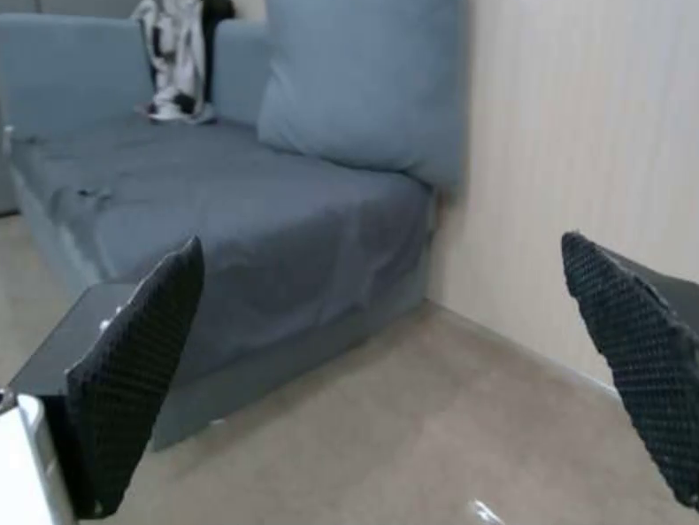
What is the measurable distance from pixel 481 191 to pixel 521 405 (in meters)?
0.384

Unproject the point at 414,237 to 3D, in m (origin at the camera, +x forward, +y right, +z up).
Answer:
(1.063, 0.161, 0.047)

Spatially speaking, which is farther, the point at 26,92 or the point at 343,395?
the point at 26,92

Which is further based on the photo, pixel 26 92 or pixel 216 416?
pixel 26 92

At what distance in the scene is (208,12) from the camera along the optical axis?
1.607 meters

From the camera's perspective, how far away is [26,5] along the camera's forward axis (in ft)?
5.233

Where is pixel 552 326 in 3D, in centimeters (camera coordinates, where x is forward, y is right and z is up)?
(96.7, 46.0, -10.8)

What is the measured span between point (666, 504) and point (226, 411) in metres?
0.770

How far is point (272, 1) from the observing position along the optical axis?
4.217 feet

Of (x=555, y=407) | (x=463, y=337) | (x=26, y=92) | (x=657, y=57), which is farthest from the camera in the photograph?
(x=26, y=92)

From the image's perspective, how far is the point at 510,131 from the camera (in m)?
0.957

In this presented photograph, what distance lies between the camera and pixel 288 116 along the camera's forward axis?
4.026 feet

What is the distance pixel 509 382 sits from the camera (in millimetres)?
939

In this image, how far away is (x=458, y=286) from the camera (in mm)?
1133

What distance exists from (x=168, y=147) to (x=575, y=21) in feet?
3.462

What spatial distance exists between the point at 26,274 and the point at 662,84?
5.446 ft

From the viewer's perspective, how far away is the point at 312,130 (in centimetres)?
116.5

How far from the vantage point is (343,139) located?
1109 mm

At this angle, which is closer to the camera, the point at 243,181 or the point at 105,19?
the point at 243,181

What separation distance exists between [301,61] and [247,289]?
63.8cm

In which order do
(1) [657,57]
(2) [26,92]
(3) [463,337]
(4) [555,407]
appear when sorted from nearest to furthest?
1. (1) [657,57]
2. (4) [555,407]
3. (3) [463,337]
4. (2) [26,92]

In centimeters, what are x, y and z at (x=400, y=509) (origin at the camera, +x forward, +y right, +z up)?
(68.2, 8.0, -29.3)

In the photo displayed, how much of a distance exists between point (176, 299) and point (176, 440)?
2.484ft
